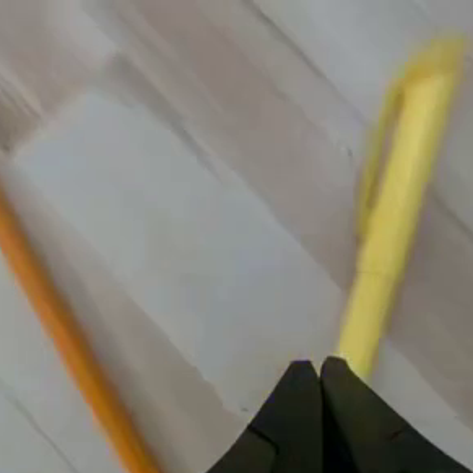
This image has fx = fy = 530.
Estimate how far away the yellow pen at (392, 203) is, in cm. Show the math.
Actual size ≈ 1.6 cm
Opposite edges: (358, 194), (419, 211)
Size in pixels = √((419 - 358)² + (211 - 194)²) = 63 px
Depth = focal length × actual size / size in pixels = 530 × 1.6 / 63 = 13.5 cm
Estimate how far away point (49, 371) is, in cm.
14.5
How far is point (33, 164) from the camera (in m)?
0.147
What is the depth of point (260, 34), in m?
0.141
